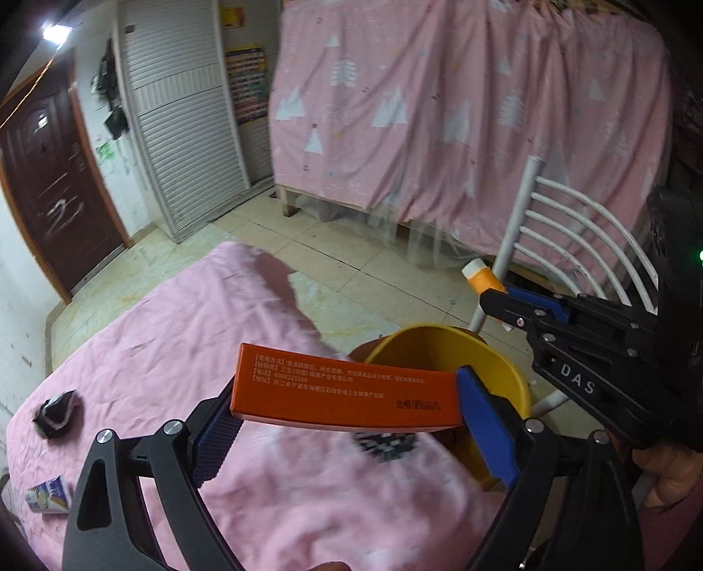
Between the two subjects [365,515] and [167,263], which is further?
[167,263]

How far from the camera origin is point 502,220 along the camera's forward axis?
104.0cm

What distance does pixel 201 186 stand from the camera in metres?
1.647

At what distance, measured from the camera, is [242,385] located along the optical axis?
0.081 meters

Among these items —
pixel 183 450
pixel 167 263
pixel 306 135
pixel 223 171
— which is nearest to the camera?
pixel 183 450

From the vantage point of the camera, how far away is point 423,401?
9.7cm

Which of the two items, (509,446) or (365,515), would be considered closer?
(509,446)

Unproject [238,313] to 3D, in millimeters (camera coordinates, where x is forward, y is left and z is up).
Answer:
(239, 108, -13)

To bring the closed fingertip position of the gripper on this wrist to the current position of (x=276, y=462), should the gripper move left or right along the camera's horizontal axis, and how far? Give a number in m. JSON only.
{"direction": "left", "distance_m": 0.049}

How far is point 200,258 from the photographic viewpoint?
156.8 centimetres

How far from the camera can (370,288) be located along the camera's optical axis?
1.315m

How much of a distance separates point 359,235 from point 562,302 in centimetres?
151.2

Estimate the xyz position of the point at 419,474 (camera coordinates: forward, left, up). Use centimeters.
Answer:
(15.0, -4.5, -11.8)

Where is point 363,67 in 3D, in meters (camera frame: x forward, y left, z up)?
(0.924, -0.049, 1.094)

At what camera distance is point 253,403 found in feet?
0.258

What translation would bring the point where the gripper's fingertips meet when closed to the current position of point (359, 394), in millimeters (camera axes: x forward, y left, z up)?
(-40, -2, 2)

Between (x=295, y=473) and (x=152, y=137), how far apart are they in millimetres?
1970

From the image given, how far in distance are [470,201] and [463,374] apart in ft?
3.900

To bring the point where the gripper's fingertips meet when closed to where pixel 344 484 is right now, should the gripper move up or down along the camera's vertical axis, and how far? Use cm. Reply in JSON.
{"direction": "down", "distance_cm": 8.3}

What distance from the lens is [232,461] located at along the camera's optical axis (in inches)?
5.93

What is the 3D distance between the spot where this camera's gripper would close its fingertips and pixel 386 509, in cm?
9.9

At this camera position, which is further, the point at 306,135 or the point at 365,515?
the point at 306,135

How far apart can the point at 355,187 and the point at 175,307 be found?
1232 millimetres

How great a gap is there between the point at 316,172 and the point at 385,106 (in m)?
0.551

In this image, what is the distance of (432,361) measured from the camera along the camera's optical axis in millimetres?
414

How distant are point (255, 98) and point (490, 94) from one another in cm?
177.6

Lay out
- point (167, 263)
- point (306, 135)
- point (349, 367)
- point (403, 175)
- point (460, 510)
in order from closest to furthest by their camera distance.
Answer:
point (349, 367), point (460, 510), point (403, 175), point (306, 135), point (167, 263)
